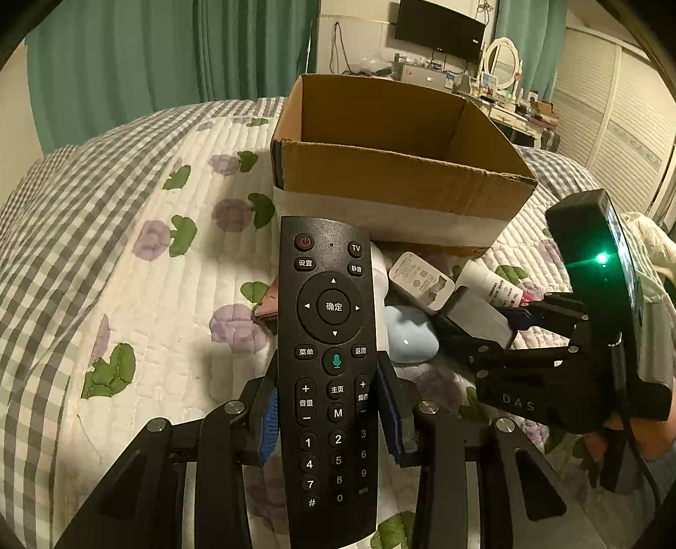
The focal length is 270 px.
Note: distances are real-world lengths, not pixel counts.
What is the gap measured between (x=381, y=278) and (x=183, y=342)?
0.146m

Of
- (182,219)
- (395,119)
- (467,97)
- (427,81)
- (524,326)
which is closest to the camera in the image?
(524,326)

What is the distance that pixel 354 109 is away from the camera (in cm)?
29.0

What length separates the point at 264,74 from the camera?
61.68 inches

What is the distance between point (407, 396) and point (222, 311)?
0.482ft

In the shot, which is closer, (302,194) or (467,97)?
(302,194)

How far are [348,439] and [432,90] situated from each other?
36.2 cm

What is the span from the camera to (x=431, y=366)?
18.2cm

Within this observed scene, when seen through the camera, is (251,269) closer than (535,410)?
No

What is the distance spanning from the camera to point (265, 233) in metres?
0.241

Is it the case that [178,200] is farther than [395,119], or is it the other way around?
[395,119]

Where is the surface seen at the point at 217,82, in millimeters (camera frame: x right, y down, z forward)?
(-924, -1535, 1531)

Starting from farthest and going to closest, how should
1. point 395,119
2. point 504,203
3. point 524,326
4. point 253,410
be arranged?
point 395,119 > point 504,203 > point 524,326 > point 253,410

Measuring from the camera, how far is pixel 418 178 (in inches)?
6.70

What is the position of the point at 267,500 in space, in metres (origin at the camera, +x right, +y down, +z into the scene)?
(-0.036, 0.118, 0.097)

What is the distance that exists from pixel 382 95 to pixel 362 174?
7.49 inches

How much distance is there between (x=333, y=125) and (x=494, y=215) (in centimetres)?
22.8

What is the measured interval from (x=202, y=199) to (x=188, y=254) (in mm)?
76

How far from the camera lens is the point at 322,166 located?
0.542 feet

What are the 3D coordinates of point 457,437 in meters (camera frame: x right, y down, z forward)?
(0.034, 0.045, 0.059)

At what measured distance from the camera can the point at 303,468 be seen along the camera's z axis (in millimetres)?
78

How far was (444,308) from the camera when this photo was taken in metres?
0.187

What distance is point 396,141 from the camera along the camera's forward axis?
330 mm
